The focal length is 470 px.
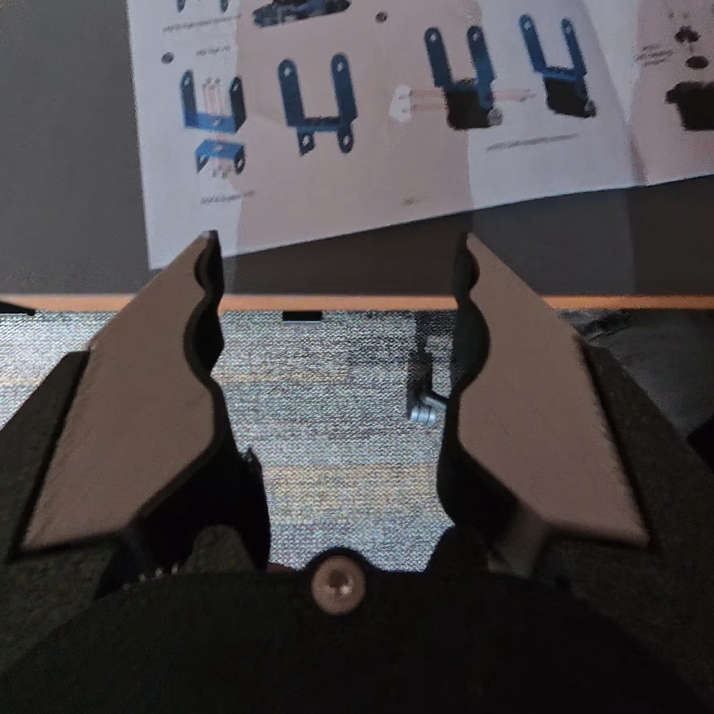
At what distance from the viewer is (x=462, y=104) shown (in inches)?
7.34

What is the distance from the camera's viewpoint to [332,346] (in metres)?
0.940

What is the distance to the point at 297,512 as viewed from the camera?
92.3cm

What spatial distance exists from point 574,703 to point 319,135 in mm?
189

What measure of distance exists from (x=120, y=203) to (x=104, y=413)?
141mm

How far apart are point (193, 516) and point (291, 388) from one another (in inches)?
34.15

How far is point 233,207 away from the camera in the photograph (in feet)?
0.608

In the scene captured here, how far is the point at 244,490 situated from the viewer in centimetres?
78.8

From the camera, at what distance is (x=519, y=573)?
0.075 meters

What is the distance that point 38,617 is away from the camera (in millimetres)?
57

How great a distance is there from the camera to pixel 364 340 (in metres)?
0.943

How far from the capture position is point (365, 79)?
0.612 ft

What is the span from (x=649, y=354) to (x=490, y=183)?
24.1 centimetres

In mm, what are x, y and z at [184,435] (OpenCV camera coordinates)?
(-27, 11, 75)

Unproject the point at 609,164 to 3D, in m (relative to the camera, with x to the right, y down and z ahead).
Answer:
(0.107, -0.083, 0.191)

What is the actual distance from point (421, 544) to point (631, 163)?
2.759ft

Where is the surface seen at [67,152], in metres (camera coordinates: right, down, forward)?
(-0.123, -0.087, 0.185)
